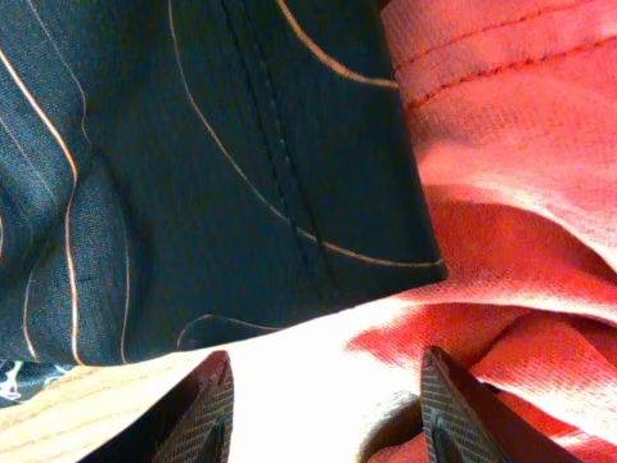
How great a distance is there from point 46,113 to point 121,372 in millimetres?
77

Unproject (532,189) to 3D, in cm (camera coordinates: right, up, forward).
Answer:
(4.1, 0.8, 7.4)

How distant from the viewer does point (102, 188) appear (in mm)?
89

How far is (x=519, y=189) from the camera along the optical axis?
0.246ft

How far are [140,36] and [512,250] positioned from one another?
0.267 ft

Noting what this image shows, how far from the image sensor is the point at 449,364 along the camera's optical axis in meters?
0.082

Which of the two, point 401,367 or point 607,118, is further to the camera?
point 401,367

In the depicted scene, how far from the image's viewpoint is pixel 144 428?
0.062 meters

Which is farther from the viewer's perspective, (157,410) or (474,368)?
(474,368)

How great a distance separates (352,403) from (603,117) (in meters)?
0.095

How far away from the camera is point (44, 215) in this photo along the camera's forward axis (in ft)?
0.314

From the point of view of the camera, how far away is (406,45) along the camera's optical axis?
0.237ft

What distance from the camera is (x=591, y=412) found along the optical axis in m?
0.082

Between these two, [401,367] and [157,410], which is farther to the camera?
[401,367]

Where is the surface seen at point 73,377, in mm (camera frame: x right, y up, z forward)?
(-70, -44, 127)

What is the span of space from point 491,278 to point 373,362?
4.3 cm

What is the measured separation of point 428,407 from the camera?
0.088m

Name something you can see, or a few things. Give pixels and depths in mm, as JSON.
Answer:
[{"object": "crumpled coral-red garment", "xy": [559, 193], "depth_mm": 73}]
